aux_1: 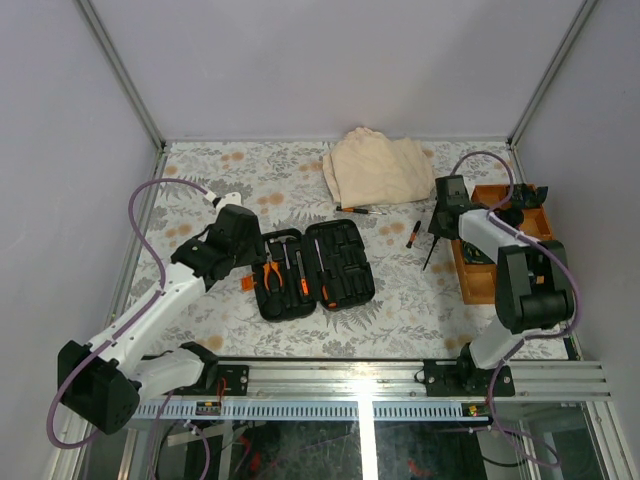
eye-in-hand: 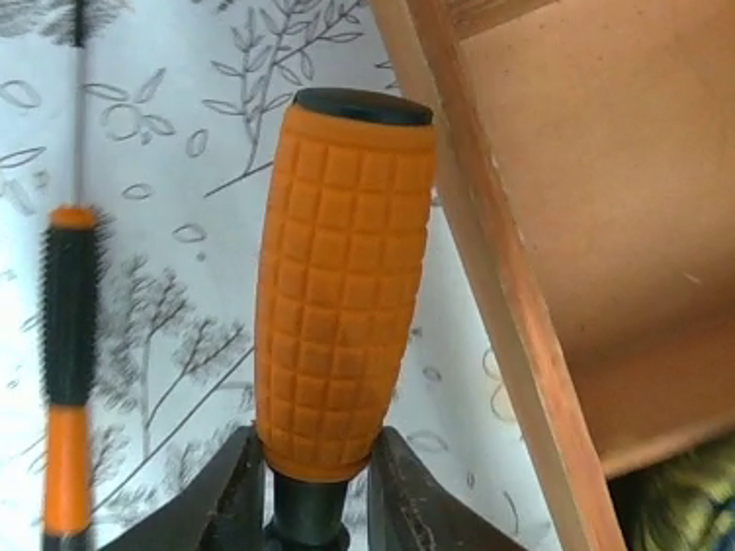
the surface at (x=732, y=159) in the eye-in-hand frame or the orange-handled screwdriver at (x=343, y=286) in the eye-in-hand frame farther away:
the surface at (x=732, y=159) in the eye-in-hand frame
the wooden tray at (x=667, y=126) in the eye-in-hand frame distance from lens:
7 inches
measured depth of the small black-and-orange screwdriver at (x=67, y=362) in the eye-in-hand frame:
7 inches
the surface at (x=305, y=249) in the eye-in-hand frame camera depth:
4 inches
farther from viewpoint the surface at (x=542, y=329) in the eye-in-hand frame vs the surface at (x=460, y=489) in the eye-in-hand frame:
the surface at (x=460, y=489) in the eye-in-hand frame
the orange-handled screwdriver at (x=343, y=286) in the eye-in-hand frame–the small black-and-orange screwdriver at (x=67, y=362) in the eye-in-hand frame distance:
4 inches
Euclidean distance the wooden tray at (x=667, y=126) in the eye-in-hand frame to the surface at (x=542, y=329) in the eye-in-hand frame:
3 inches
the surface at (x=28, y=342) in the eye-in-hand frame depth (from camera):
7 inches
